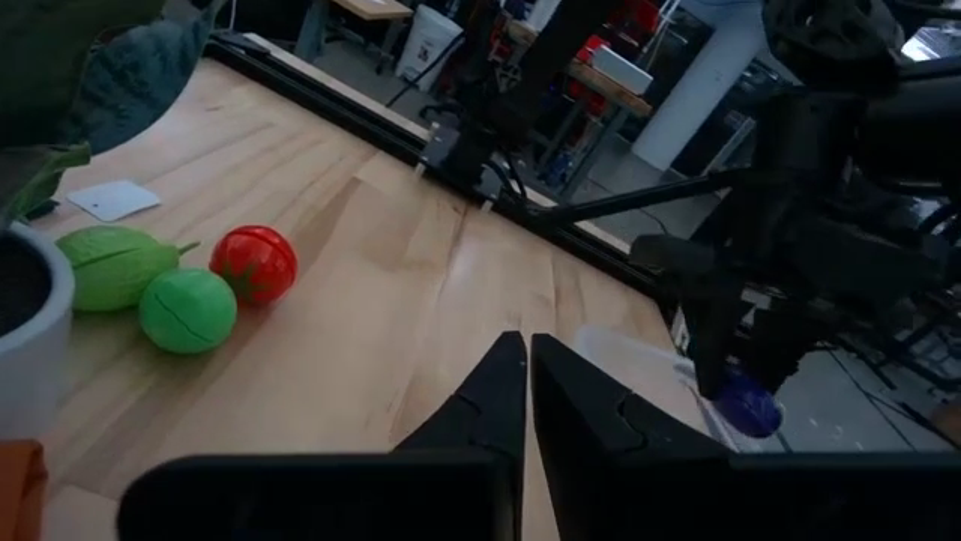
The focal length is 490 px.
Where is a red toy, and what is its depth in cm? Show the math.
Pixel: (251, 257)
Endpoints: (226, 234), (285, 292)
Apparent size = sqrt((285 - 226)**2 + (292 - 234)**2) = 83 px
True size ~ 5.3 cm
Depth = focal length * true size / apparent size = 490 * 5.3 / 83 = 31.3 cm
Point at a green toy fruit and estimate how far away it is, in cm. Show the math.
Pixel: (117, 257)
Endpoints: (127, 229), (127, 307)
Apparent size = 307 - 229 = 78 px
True size ~ 4.5 cm
Depth = focal length * true size / apparent size = 490 * 4.5 / 78 = 28.3 cm
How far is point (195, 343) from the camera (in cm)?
27.2
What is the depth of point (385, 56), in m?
3.906
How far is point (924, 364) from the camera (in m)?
4.386
